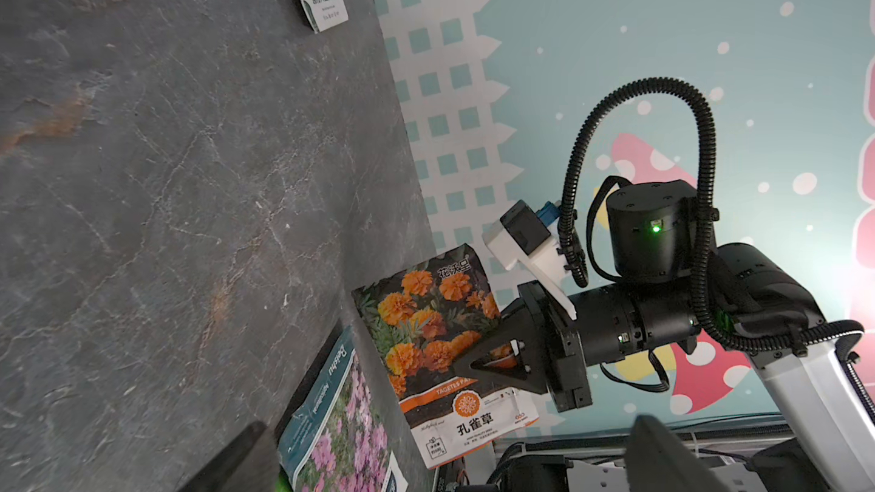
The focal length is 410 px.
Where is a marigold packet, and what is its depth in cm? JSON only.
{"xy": [429, 311], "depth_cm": 34.5}
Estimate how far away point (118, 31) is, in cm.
17.8
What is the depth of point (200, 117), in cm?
21.6
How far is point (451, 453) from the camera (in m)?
0.34
